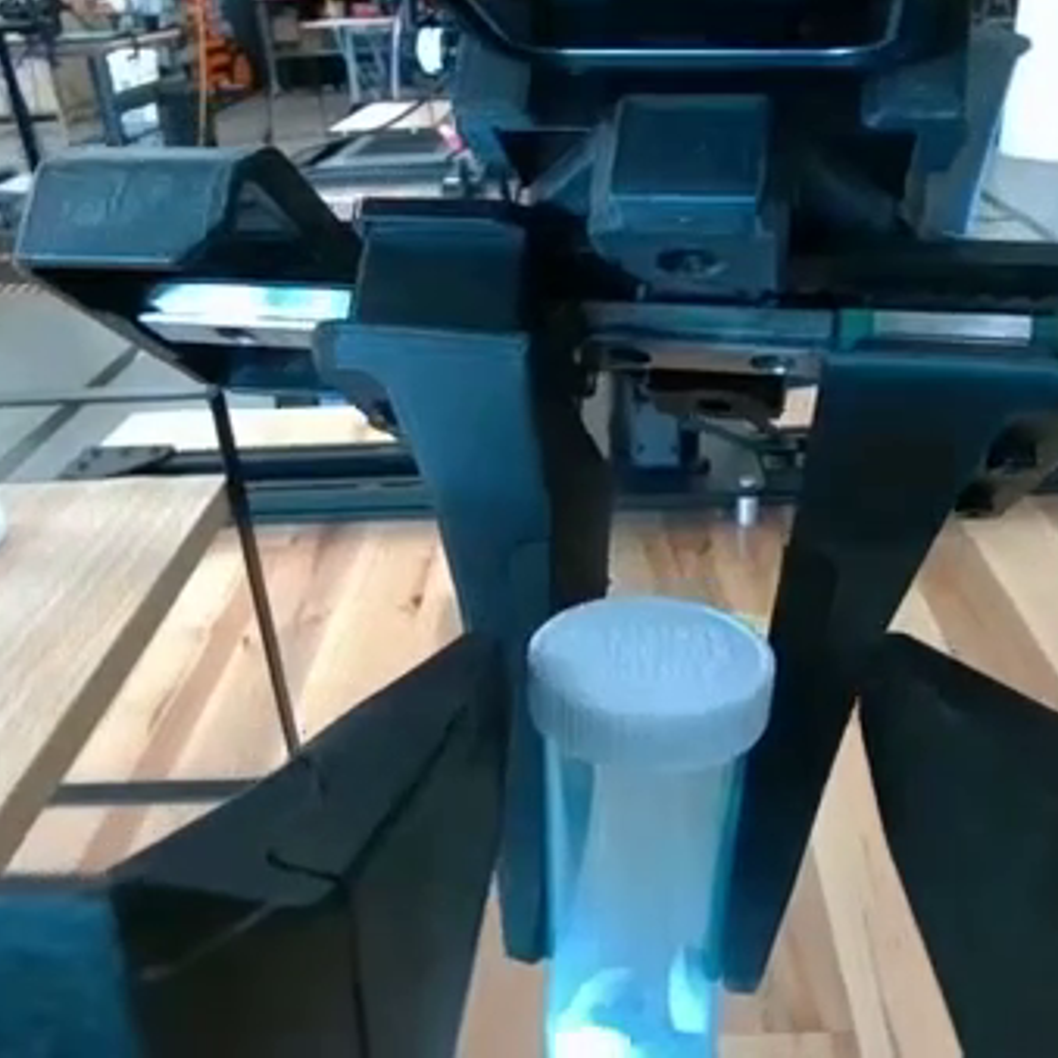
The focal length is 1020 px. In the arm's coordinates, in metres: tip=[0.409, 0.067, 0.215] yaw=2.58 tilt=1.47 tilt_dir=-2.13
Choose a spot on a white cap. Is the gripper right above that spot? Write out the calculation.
White cap: at (650, 666)
Going straight down, the gripper lands at: (705, 680)
Gap right in the image ~ -0.006 m
Gap up in the image ~ 0.002 m
Image right, in the arm's axes = (cos(yaw), sin(yaw)) = (cos(2.58), sin(2.58)) = (-0.846, 0.533)
Image up, in the arm's axes = (-sin(yaw), cos(yaw)) = (-0.533, -0.846)
Move = gap right * image right + gap up * image up = -0.006 * (-0.846, 0.533) + 0.002 * (-0.533, -0.846) = (0.004, -0.005) m
Goal = tip + move = (0.409, 0.067) + (0.004, -0.005) = (0.413, 0.062) m
Distance to move = sqrt(0.004**2 + (-0.005)**2) = 0.006 m
Lined up (within 0.02 m)? 0.006 < 0.02, so yes
